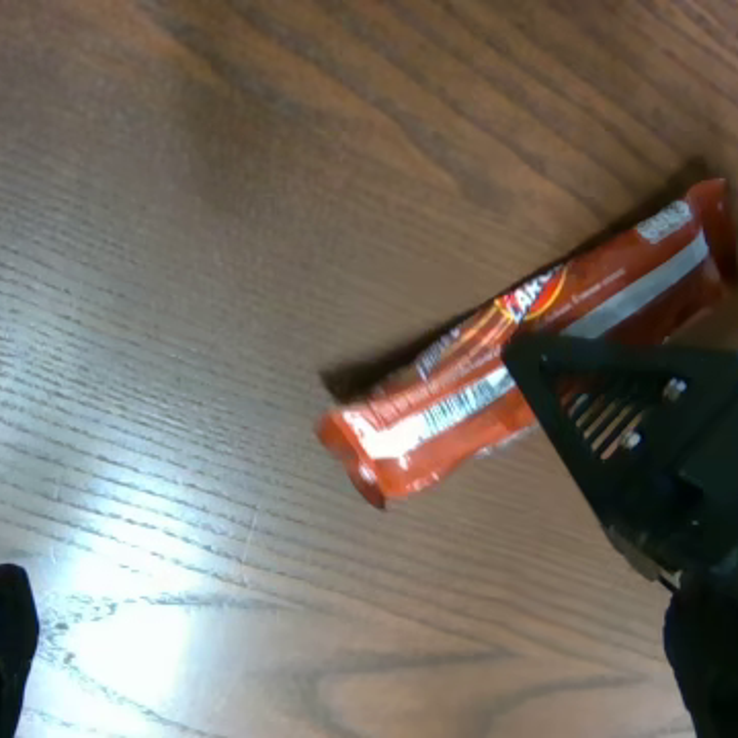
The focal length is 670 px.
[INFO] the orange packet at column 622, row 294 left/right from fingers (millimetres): 103 to the right
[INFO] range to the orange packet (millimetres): 248
